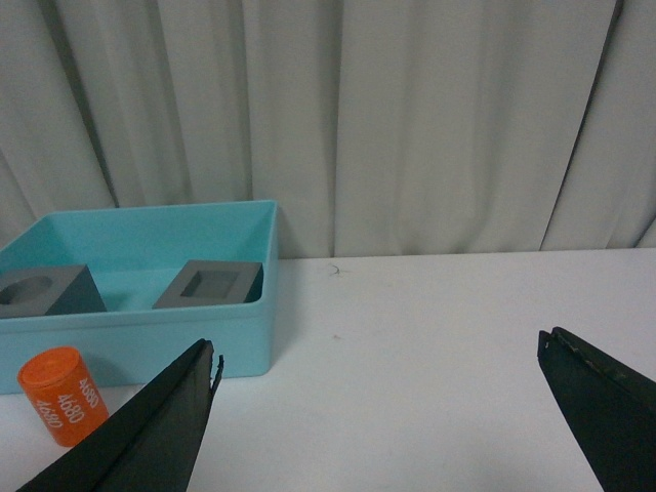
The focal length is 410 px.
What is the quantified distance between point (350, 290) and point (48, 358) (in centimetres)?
34.5

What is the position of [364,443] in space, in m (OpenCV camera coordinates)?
(0.032, 0.173, 0.365)

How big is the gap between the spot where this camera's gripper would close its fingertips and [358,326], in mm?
406

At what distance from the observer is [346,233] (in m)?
0.608

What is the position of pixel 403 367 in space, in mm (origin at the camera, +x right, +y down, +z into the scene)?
(81, 127, 442)

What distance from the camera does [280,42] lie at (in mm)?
462

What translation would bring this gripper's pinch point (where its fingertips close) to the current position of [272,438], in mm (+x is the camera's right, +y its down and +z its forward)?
(-60, 149, 271)

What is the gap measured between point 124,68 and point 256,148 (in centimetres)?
17.3

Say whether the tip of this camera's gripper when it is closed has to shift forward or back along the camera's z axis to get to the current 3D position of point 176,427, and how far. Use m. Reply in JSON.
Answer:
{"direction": "back", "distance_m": 0.020}

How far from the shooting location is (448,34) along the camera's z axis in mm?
459

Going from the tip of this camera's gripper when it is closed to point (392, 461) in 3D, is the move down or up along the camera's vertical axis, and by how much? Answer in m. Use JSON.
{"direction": "down", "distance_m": 0.160}

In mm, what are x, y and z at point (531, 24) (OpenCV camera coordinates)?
(226, -254, 451)

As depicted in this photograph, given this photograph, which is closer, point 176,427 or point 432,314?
point 176,427

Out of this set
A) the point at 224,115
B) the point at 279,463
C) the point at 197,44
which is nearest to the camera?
the point at 279,463

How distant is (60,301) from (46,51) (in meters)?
0.289

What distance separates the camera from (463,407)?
396 millimetres

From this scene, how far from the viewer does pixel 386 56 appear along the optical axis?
0.464 meters

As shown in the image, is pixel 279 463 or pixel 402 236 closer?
pixel 279 463

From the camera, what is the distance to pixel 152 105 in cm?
50.1

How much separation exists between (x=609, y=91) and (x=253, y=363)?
0.524m

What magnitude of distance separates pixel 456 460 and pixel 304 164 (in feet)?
1.266

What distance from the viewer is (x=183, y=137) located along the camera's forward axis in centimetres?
52.1

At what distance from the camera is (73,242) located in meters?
0.579

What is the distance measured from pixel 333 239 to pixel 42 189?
411 millimetres

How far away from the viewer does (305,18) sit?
454 millimetres

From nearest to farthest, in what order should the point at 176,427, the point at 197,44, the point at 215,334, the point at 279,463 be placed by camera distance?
the point at 176,427 < the point at 279,463 < the point at 215,334 < the point at 197,44

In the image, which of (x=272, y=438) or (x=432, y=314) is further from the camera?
(x=432, y=314)
